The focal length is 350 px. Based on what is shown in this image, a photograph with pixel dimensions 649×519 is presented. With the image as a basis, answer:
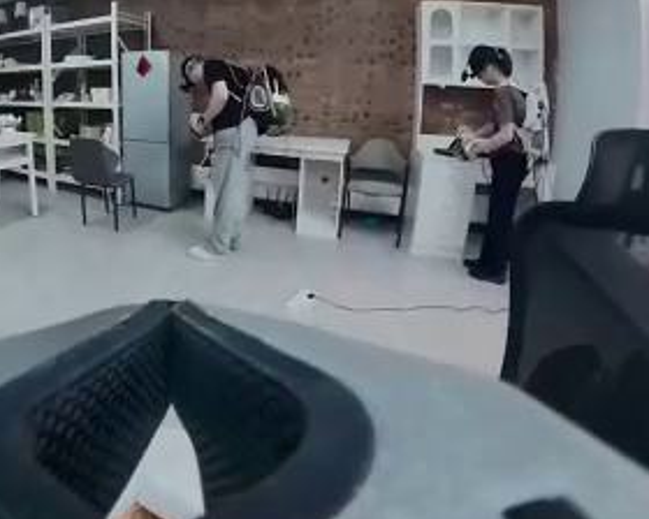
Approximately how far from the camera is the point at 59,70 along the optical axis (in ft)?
8.326

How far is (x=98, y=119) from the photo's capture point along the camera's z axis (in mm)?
2780

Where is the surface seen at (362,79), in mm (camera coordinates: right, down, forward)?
(415, -1482, 2882)

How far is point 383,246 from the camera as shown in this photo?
9.620 ft

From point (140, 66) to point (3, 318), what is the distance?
89.69 inches

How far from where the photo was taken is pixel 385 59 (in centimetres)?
278.7

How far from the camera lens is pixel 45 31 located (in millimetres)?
2143

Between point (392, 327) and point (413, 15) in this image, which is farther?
point (413, 15)

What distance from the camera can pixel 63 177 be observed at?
2.972m

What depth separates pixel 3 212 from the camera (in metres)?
2.309

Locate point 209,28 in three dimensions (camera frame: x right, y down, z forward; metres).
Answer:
(-0.943, -2.136, 2.688)

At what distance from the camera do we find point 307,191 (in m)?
3.039

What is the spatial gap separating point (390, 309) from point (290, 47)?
2257 millimetres

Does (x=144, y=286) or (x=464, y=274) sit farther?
(x=464, y=274)

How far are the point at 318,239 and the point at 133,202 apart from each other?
5.410ft

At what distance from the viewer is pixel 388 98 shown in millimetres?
2937

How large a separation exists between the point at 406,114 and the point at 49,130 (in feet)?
11.573

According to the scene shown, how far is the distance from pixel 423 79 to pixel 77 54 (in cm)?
354.5

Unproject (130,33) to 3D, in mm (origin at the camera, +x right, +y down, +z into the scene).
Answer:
(-1858, -2275, 2668)

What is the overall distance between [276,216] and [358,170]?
0.821 m

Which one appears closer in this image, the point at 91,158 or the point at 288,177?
the point at 91,158
